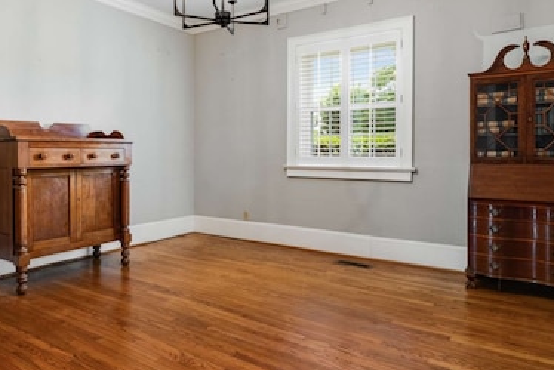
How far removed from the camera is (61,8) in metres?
3.77

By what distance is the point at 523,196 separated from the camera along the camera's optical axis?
3.30 meters

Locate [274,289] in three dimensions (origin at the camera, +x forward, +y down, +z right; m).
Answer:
(3.33, 0.80, -0.04)

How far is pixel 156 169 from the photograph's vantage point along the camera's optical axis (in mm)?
4928

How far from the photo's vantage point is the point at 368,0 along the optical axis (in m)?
4.23

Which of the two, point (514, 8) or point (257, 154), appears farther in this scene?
point (257, 154)

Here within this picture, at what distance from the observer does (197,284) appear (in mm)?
3359

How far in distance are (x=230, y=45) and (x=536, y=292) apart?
155 inches

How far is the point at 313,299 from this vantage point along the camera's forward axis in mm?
3138

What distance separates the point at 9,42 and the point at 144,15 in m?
1.65

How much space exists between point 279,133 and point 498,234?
2381 millimetres

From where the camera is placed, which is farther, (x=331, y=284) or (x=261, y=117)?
(x=261, y=117)

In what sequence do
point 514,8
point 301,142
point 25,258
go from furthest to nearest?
point 301,142 → point 514,8 → point 25,258

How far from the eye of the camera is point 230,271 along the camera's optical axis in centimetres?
376

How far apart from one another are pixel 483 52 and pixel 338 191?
1.81 metres

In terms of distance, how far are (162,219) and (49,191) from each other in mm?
1896

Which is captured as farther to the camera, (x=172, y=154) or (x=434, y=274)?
(x=172, y=154)

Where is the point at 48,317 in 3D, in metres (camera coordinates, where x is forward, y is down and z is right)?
(2.60, 0.85, -1.48)

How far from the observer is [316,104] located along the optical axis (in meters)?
4.60

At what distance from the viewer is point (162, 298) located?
9.92 feet

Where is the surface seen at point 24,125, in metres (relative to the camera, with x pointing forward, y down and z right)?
(3.46, -0.53, -2.24)

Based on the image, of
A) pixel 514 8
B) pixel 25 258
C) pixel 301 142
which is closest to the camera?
pixel 25 258

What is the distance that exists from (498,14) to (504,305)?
2.36 m
